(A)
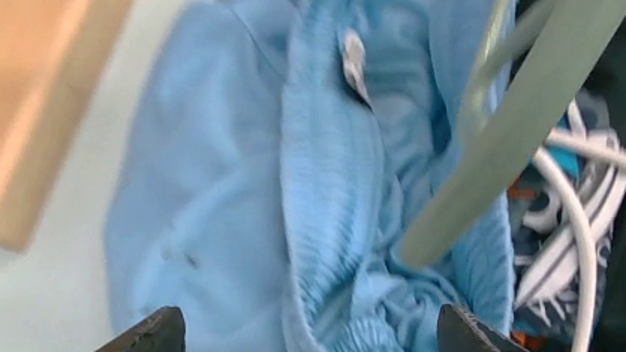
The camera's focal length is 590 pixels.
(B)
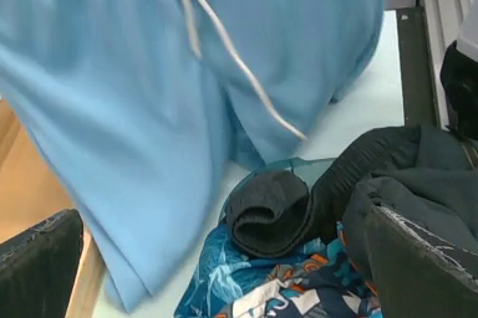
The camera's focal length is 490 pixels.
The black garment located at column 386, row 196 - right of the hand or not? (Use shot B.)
Yep
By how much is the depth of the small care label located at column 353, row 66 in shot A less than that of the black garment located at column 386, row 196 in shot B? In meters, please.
0.095
